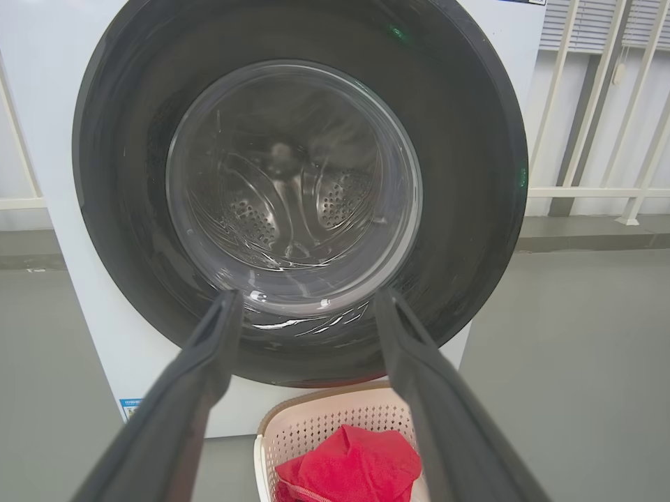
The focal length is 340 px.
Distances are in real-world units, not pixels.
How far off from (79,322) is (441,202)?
3.069ft

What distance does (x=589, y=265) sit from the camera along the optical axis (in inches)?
60.58

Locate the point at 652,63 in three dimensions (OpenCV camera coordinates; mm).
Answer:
(1215, -720, 1345)

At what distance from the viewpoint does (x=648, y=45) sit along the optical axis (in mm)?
1307

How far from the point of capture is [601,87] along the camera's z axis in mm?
1355

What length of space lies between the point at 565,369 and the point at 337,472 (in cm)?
73.4

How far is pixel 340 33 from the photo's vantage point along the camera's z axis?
36.4 centimetres

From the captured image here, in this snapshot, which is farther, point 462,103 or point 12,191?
point 12,191

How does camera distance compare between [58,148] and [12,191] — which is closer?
[58,148]

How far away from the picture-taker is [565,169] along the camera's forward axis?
58.98 inches

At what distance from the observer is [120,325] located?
47.1 centimetres

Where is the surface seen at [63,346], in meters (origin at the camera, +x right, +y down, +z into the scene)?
(-0.660, 0.233, 0.758)

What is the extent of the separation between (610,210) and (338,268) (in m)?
1.674

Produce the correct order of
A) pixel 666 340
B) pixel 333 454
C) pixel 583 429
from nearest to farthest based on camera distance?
pixel 333 454, pixel 583 429, pixel 666 340

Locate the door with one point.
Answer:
[294,175]

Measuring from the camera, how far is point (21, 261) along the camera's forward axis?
1.053 meters

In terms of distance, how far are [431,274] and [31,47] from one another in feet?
1.747

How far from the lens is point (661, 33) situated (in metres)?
1.295
